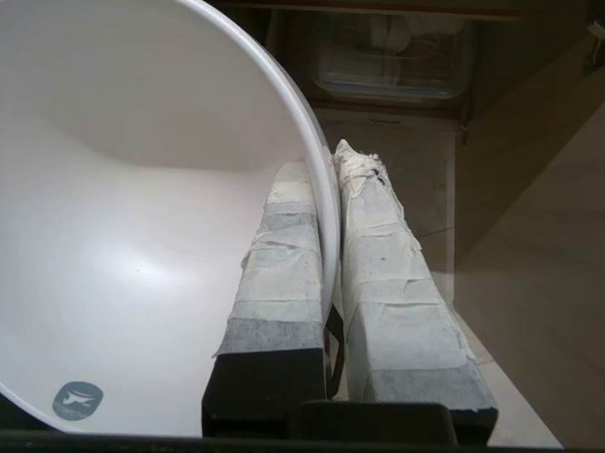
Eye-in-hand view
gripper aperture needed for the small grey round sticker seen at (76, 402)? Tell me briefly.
Close to 1.2 centimetres.
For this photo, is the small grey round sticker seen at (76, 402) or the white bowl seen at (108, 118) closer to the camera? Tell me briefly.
Looks like the small grey round sticker.
